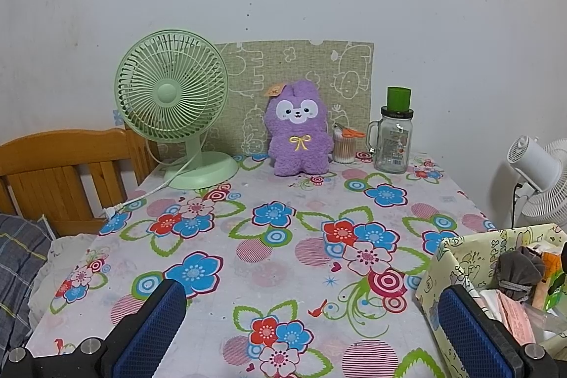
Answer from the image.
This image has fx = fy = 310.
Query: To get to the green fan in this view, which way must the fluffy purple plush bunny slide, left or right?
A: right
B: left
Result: B: left
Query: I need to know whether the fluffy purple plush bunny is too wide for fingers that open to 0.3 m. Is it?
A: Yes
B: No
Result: B: No
